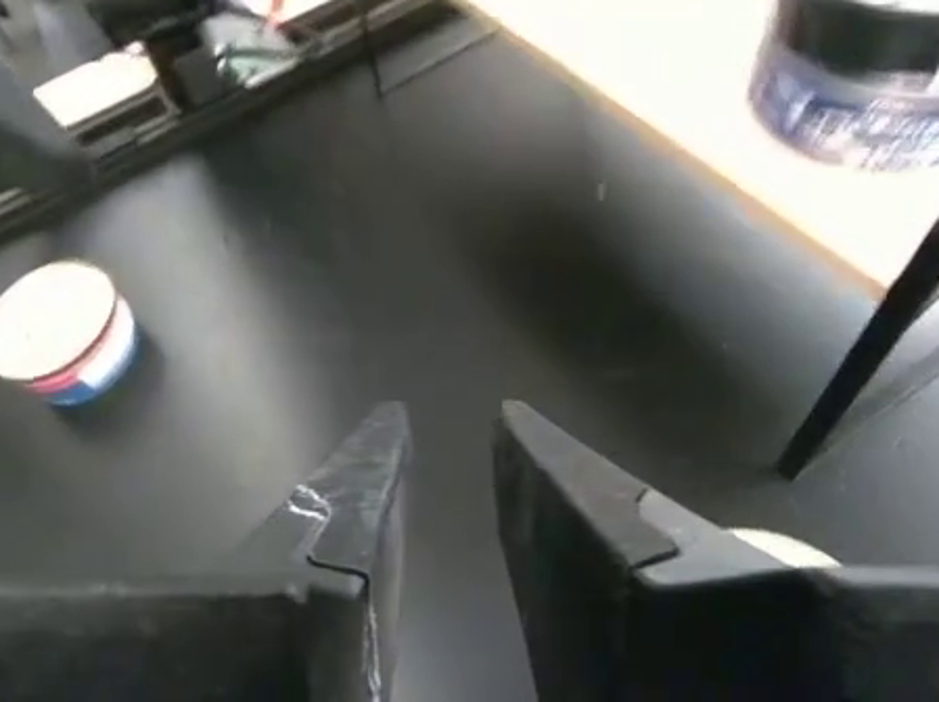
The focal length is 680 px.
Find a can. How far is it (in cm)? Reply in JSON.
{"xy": [59, 324], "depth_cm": 41.5}
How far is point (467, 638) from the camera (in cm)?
31.4
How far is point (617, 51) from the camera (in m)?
0.303
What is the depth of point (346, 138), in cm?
52.9
